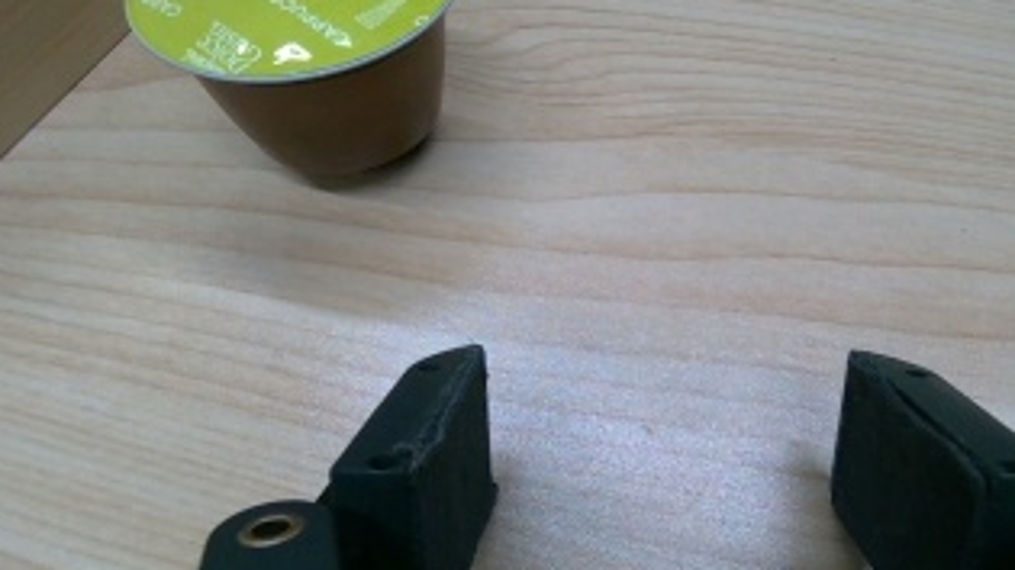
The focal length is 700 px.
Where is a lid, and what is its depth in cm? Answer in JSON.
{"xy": [246, 37], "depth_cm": 10.5}
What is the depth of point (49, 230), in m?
0.132
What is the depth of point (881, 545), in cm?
8.3
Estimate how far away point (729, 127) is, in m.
0.148
